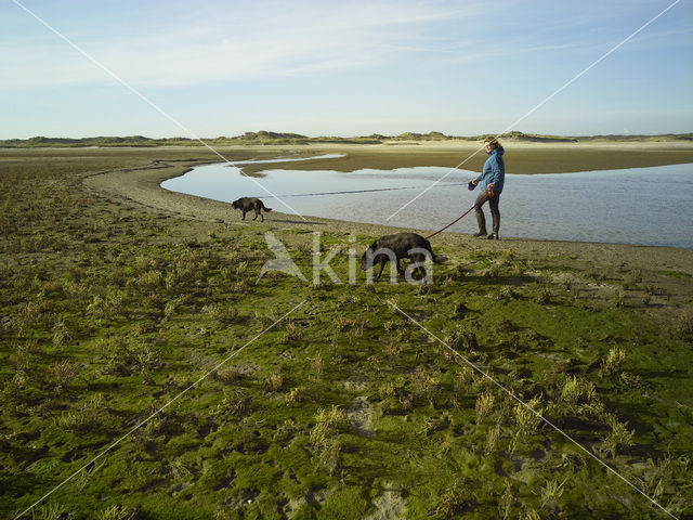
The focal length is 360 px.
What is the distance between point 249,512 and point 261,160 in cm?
6402

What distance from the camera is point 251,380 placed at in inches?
254

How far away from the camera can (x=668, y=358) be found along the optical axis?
6.47 meters

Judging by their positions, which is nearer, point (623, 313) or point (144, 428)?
point (144, 428)

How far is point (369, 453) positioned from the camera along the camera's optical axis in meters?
4.81

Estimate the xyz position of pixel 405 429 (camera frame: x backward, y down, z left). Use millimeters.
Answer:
(-5219, 2471, -860)

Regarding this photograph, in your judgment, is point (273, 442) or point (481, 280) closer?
point (273, 442)

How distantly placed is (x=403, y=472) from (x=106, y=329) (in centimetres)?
738

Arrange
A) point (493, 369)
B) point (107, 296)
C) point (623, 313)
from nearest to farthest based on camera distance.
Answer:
point (493, 369)
point (623, 313)
point (107, 296)

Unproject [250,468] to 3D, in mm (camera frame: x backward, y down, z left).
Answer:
(-4645, 2705, 1244)

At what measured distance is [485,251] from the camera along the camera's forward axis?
1295 cm

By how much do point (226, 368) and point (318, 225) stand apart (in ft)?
42.0

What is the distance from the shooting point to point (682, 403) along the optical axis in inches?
214

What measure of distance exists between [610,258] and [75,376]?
1520 cm

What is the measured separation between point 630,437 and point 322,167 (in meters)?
48.7

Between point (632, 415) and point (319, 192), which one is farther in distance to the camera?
point (319, 192)

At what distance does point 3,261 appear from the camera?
1316 centimetres

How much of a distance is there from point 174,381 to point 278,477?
2986mm

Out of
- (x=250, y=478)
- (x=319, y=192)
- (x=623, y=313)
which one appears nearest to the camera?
(x=250, y=478)

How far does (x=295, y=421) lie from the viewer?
5441 mm

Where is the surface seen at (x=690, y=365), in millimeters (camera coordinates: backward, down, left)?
(-6238, 1840, -5992)

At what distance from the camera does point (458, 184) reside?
32.0 meters

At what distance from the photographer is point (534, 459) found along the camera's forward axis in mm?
4625
